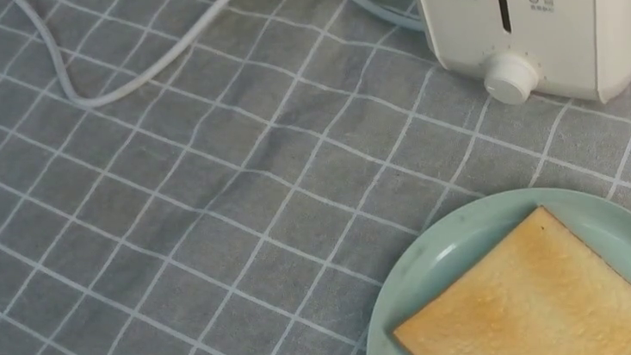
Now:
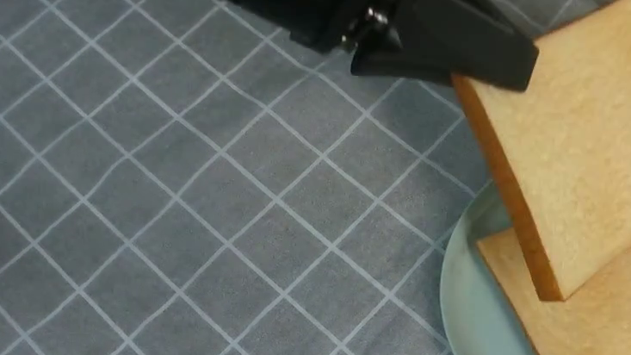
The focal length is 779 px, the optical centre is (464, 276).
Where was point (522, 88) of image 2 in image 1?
moved
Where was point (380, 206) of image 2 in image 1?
[297, 322]
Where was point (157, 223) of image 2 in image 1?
out of view
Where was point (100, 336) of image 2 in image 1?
out of view
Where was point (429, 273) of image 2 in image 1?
out of view
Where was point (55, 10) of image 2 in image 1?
out of view
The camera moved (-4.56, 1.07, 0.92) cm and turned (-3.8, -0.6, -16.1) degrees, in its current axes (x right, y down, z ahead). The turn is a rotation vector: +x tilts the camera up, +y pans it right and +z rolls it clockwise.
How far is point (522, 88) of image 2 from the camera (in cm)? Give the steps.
In image 1: it moved, so can't triangulate
Estimated depth: about 35.1 cm
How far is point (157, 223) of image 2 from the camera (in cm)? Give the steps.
In image 1: out of view, so can't triangulate
Estimated depth: about 47.9 cm
